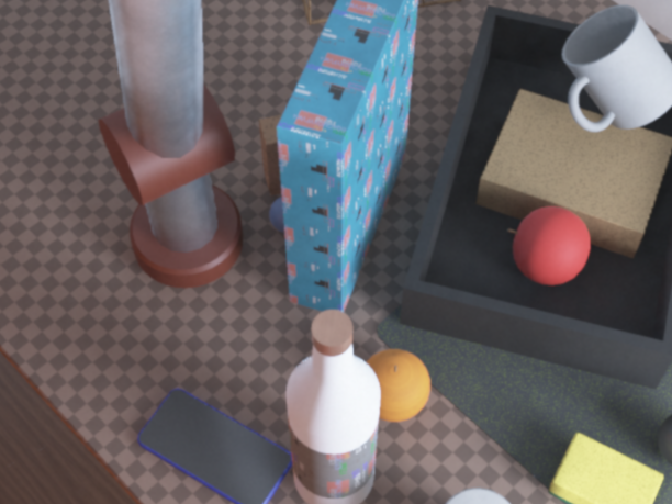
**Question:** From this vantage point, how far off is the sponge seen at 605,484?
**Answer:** 105.3cm

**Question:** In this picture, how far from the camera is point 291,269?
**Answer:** 113.0cm

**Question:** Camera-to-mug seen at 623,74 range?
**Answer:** 115.5cm

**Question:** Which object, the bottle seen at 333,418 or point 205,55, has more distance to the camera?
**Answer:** point 205,55

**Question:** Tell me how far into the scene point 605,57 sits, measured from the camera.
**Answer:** 114.4cm

